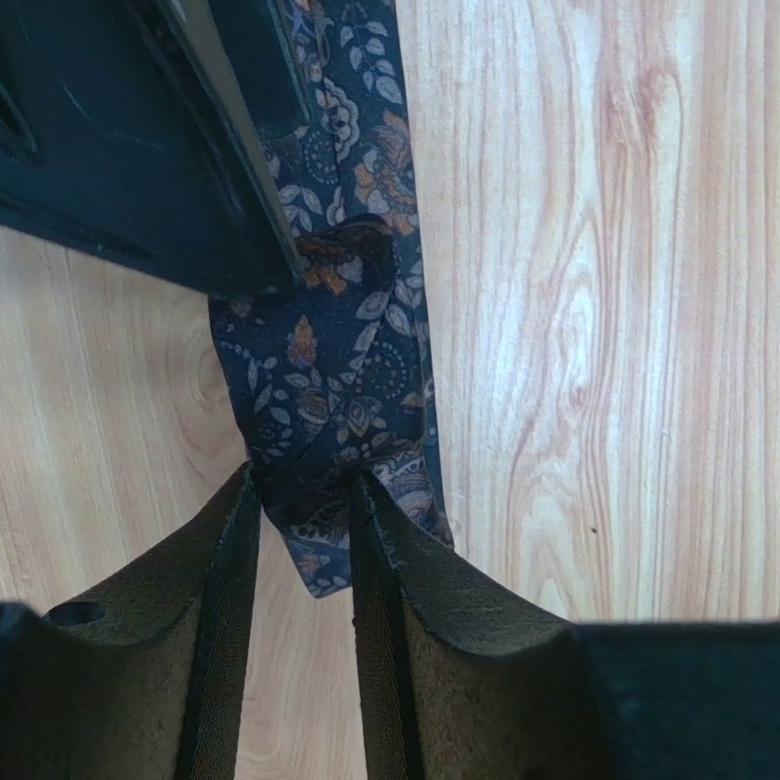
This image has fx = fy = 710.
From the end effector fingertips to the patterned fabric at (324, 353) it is 3.0 cm.
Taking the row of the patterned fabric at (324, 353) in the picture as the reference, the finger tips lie below it.
